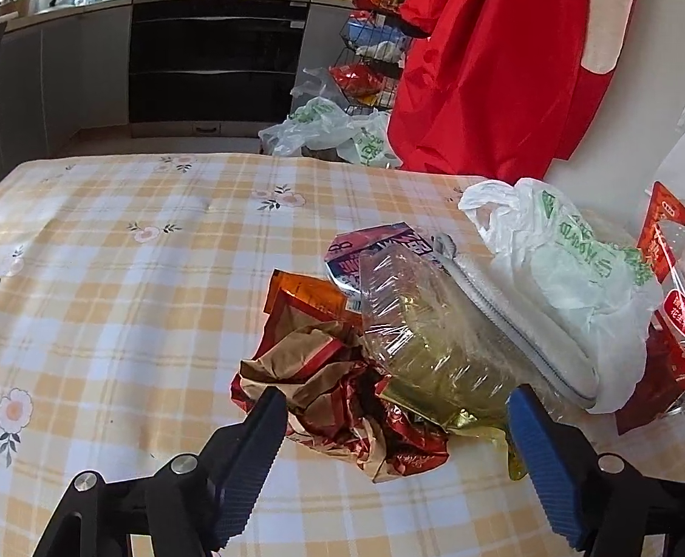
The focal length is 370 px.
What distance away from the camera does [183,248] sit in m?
0.349

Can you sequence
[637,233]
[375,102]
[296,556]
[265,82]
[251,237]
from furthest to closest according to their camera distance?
1. [265,82]
2. [375,102]
3. [637,233]
4. [251,237]
5. [296,556]

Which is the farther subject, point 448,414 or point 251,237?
point 251,237

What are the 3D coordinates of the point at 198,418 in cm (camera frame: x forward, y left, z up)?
(22.3, 9.8, -9.0)

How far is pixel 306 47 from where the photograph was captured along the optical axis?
5.062 ft

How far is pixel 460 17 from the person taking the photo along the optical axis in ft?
1.360

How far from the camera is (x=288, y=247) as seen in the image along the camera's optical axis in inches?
14.77

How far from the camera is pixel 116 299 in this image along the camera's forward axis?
0.934 feet

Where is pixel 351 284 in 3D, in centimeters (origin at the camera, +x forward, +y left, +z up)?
(31.2, -0.7, -0.5)

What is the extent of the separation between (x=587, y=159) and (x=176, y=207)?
2.273 ft

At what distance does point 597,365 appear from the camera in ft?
0.757

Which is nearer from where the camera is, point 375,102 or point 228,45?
point 375,102

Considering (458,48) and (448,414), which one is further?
(458,48)

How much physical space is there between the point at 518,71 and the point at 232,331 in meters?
0.518

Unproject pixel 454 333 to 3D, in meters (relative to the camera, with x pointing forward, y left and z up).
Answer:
(0.184, -0.057, -0.028)

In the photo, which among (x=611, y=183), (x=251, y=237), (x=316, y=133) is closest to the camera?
(x=251, y=237)

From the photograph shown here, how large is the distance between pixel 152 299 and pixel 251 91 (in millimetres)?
1720

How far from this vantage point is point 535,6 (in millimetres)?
381

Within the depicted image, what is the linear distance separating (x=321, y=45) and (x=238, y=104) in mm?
509

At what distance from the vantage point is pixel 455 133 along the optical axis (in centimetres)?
54.4

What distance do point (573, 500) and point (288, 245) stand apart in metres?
0.346

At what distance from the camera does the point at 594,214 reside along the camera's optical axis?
629 mm

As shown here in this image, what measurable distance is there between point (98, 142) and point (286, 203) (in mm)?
1812
